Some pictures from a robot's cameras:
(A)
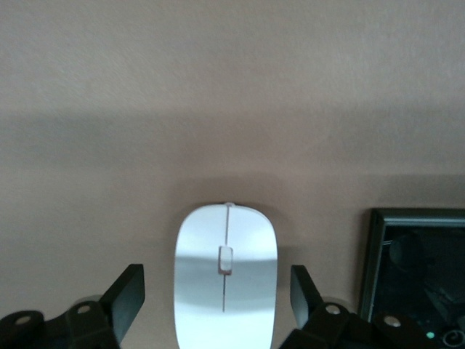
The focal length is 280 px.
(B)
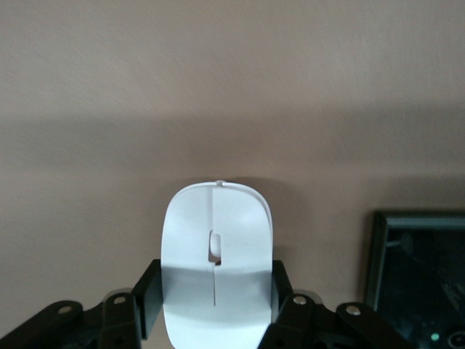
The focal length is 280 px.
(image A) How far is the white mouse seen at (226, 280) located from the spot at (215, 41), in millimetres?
124 millimetres
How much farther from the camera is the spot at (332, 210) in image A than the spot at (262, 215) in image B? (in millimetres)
25 millimetres
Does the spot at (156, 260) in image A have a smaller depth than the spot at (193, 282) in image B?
no
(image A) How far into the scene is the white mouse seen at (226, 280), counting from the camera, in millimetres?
152 millimetres
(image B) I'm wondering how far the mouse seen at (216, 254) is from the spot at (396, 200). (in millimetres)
103 millimetres
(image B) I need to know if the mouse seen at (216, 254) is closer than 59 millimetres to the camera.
no
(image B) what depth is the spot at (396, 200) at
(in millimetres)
156 millimetres
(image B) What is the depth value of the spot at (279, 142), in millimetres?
153 millimetres
